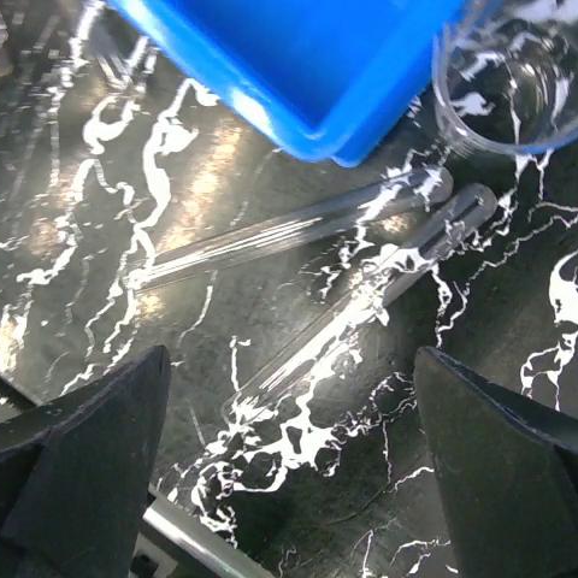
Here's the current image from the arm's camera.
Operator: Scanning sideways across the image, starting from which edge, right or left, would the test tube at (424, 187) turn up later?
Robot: left
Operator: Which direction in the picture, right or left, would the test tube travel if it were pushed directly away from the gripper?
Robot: right
